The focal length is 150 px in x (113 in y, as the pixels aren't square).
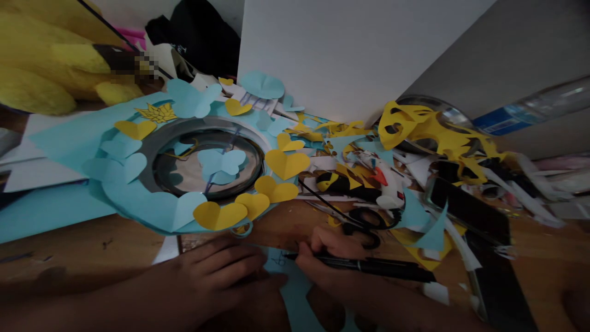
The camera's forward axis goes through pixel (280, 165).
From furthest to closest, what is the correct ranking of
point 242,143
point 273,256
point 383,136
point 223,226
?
1. point 383,136
2. point 242,143
3. point 273,256
4. point 223,226

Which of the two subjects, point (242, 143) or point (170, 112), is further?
point (242, 143)

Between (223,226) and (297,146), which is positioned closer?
(223,226)

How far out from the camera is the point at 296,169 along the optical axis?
172 mm

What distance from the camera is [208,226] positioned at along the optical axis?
0.449ft

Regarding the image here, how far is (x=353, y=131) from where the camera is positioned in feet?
0.908

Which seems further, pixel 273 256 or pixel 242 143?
pixel 242 143

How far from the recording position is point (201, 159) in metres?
0.176

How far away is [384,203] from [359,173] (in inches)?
2.95

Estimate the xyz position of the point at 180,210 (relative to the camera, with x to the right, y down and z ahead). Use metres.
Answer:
(-0.094, 0.056, 0.138)

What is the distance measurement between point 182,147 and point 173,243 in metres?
0.145

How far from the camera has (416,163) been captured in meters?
0.275

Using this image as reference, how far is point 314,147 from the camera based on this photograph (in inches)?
10.22

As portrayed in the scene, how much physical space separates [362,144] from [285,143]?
174 millimetres

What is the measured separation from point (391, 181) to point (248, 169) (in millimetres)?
214

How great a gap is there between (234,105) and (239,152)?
0.075 metres

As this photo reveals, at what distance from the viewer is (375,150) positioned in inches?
10.57

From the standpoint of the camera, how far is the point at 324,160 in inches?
9.80

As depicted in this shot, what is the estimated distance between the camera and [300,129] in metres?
0.250

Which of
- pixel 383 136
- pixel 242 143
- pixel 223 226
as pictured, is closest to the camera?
pixel 223 226

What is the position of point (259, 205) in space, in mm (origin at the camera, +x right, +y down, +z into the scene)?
(-22, 55, 153)

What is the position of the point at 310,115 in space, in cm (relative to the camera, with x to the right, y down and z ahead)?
(6.3, -13.5, 29.8)

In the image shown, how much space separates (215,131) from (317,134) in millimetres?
163
